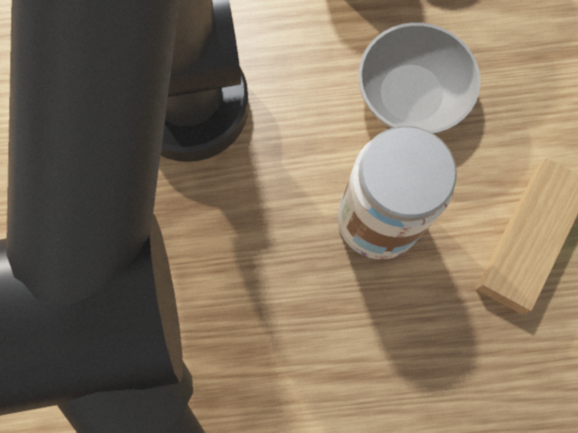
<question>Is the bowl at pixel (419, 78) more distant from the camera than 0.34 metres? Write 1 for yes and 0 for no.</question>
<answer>1</answer>
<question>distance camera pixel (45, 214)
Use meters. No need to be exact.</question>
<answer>about 0.31 metres</answer>
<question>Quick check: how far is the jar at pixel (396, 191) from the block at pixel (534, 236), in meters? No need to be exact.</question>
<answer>about 0.19 metres</answer>
